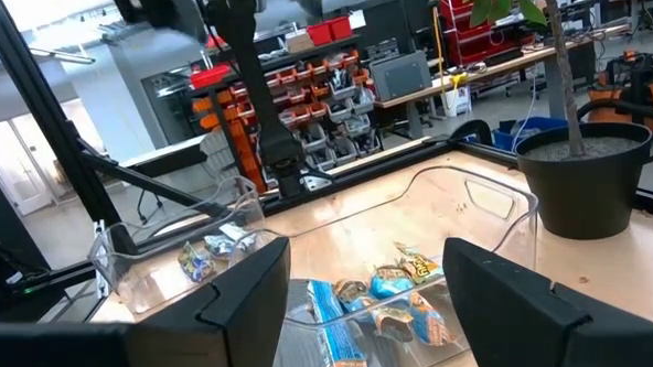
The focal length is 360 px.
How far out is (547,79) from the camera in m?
2.804

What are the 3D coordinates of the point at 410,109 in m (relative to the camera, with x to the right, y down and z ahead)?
(0.606, -0.529, 2.551)

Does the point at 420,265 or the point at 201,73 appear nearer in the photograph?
the point at 420,265

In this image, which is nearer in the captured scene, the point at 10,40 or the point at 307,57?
the point at 10,40

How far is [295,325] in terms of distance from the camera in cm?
37.8

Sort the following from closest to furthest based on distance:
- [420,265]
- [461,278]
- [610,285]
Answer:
[461,278] < [610,285] < [420,265]

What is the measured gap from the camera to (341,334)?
31.1 centimetres

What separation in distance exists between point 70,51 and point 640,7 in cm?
815.5

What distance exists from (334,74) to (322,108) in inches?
9.07

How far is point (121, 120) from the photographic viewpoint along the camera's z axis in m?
4.870

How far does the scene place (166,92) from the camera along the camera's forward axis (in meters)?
4.846

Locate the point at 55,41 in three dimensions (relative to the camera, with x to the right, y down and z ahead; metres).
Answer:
(-3.378, -1.774, 4.492)

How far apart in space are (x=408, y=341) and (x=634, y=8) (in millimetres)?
7400

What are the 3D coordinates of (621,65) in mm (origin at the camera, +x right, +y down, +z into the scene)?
(1920, -768, 2267)

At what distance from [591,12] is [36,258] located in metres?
5.680

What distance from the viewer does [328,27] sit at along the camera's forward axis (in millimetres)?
2262

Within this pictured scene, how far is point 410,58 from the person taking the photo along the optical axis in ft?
7.594

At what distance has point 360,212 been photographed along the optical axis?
62.2cm

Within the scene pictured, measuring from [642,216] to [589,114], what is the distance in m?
2.651

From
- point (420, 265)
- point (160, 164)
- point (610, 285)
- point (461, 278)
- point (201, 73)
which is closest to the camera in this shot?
point (461, 278)

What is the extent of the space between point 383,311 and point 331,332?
0.051 meters

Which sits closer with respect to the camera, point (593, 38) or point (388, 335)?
point (388, 335)

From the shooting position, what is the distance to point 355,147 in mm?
2432
